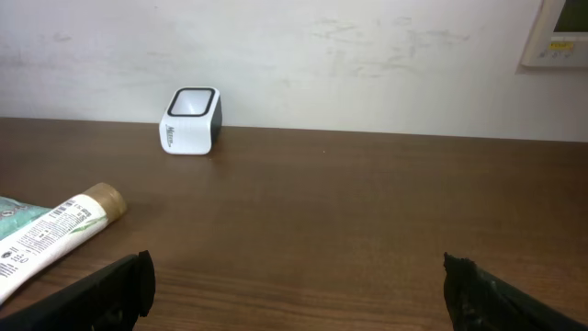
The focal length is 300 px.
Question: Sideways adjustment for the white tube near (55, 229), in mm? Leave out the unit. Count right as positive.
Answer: -244

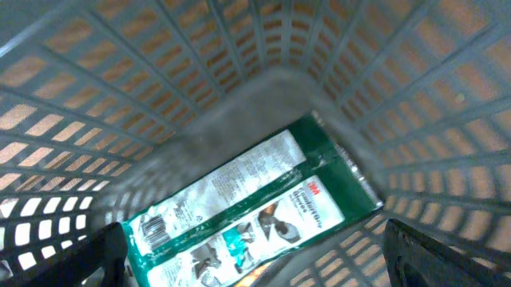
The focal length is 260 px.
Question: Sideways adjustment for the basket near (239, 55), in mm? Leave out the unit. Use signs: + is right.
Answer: -18

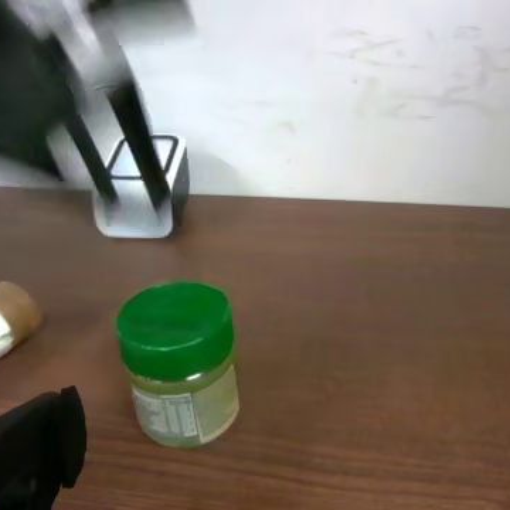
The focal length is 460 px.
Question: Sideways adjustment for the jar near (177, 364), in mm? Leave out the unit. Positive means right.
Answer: -65

